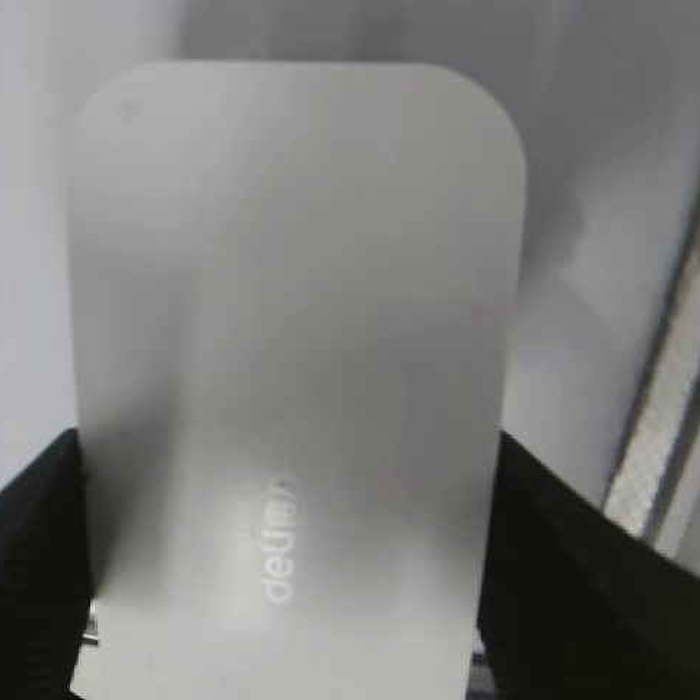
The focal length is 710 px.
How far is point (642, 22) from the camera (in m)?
0.131
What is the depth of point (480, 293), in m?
0.096
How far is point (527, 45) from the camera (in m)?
0.135
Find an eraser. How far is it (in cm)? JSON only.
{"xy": [293, 352], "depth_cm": 9.9}
